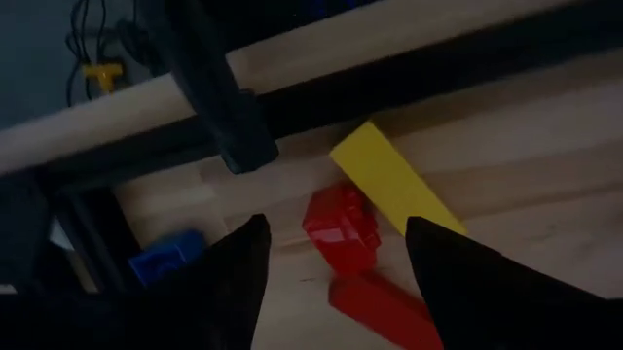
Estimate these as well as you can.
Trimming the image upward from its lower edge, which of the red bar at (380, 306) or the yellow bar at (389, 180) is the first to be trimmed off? the red bar
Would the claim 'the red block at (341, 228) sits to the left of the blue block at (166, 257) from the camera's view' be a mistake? yes
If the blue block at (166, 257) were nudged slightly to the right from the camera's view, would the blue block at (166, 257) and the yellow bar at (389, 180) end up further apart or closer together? closer together
